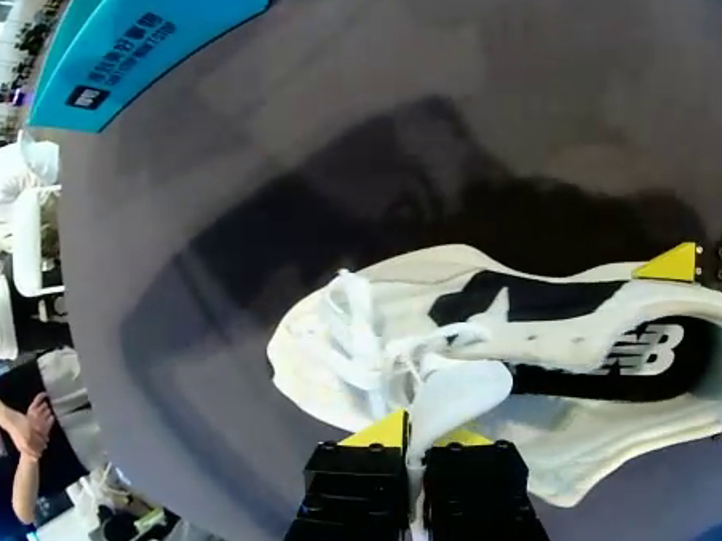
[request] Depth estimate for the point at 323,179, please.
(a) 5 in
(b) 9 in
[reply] b
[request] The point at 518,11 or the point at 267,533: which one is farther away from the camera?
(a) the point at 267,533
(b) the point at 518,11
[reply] a
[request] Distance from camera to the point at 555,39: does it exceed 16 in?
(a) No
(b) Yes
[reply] a
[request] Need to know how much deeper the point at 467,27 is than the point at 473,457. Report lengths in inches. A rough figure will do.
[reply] 4 in.
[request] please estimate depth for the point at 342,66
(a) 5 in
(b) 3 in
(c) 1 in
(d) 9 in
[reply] d
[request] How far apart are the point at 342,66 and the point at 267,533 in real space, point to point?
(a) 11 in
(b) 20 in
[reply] b
